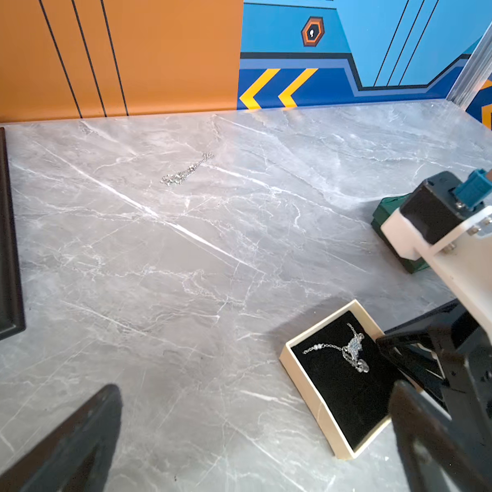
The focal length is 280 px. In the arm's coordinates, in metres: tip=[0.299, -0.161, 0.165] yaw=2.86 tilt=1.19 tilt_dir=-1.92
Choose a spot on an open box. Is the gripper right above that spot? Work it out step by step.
Open box: pixel (314, 404)
Spot straight below the gripper: (228, 451)
Offset right in the image ≈ 0.066 m
Offset up in the image ≈ 0.027 m
Image right, in the arm's axes = (cos(yaw), sin(yaw)) = (cos(2.86), sin(2.86)) = (-0.961, 0.278)
Image up, in the arm's axes = (-sin(yaw), cos(yaw)) = (-0.278, -0.961)
Move = offset right * image right + offset up * image up = 0.066 * (-0.961, 0.278) + 0.027 * (-0.278, -0.961) = (-0.071, -0.008) m
Target = tip + move = (0.299, -0.161) + (-0.071, -0.008) = (0.228, -0.169) m
Distance to move = sqrt((-0.071)^2 + (-0.008)^2) = 0.071 m
Lined up (within 0.02 m)? 0.071 >= 0.02, so no
